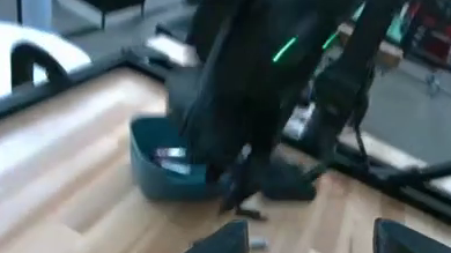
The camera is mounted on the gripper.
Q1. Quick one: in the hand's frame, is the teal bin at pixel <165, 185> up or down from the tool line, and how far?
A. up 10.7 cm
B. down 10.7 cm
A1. B.

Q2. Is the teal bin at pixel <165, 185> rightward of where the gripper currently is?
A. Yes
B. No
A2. B.

